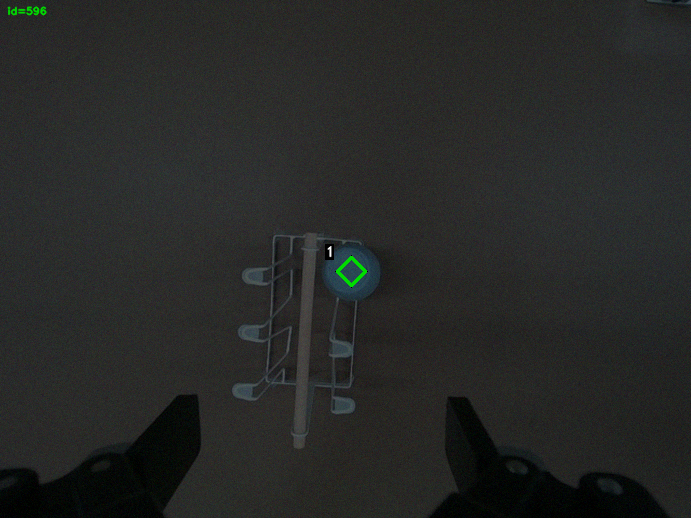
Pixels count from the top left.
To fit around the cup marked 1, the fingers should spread 7 centimeters.
